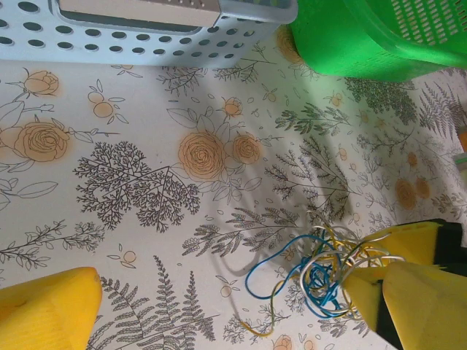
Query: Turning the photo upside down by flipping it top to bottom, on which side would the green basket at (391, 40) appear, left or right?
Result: right
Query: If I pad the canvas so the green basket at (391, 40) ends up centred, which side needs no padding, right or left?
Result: left
